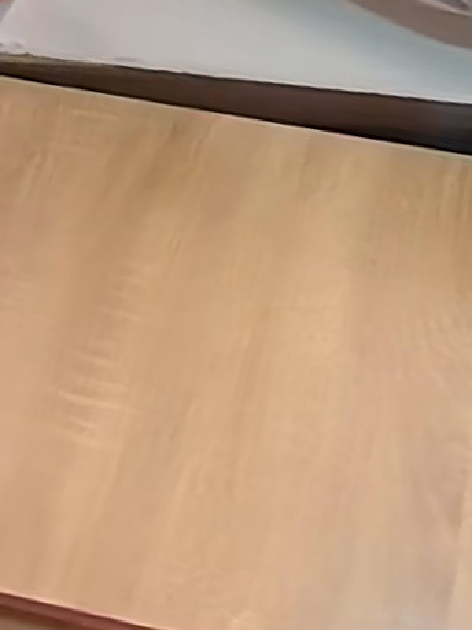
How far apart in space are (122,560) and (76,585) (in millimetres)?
30

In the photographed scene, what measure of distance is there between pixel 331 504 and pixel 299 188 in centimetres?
25.1

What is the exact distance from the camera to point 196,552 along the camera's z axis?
0.614 m

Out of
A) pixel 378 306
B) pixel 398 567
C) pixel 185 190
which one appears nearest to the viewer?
pixel 398 567

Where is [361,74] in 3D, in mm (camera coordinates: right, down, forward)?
(107, -205, 802)

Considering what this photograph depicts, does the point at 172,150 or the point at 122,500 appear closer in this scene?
the point at 122,500

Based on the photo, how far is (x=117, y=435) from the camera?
65.0 centimetres

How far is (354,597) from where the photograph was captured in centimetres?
59.4

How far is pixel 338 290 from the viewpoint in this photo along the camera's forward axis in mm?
692

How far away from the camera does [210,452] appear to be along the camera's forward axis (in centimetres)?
64.3

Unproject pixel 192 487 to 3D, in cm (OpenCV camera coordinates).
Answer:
(-2.7, 11.0, 63.4)

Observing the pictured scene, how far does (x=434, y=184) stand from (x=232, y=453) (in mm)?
265

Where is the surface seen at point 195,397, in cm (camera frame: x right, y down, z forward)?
(-2.7, 5.5, 66.2)

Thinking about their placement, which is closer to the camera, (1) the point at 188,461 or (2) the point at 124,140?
(1) the point at 188,461

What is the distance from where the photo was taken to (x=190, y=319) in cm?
69.1

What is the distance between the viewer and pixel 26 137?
785 mm

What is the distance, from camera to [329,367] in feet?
2.175

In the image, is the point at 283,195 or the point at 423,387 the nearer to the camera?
the point at 423,387

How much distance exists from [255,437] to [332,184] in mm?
215

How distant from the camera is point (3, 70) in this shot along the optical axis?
83.3cm

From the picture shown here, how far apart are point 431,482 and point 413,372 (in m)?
0.076

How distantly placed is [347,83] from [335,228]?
0.159 m

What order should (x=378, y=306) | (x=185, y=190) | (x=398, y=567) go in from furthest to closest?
(x=185, y=190) → (x=378, y=306) → (x=398, y=567)
